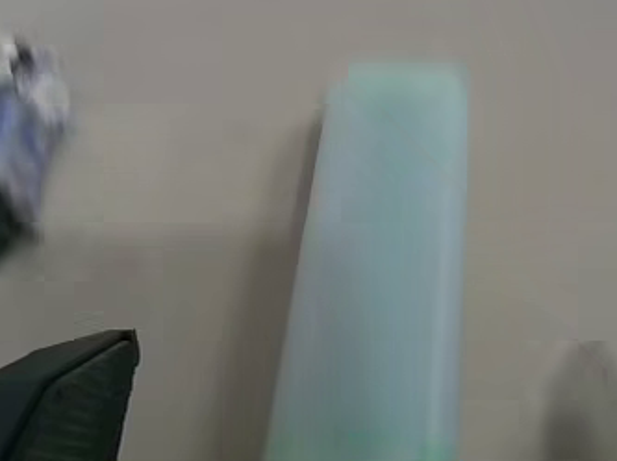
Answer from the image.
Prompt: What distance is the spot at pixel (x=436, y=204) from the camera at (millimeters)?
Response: 109 millimeters

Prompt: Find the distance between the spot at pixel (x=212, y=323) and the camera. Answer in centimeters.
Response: 12.3 centimeters

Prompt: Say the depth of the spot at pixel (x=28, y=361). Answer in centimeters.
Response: 8.3 centimeters

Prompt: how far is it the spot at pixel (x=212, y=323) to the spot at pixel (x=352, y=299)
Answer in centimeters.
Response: 3.1 centimeters

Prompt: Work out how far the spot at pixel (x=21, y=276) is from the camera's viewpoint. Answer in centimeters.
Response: 13.3 centimeters

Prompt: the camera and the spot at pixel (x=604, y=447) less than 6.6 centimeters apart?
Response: no

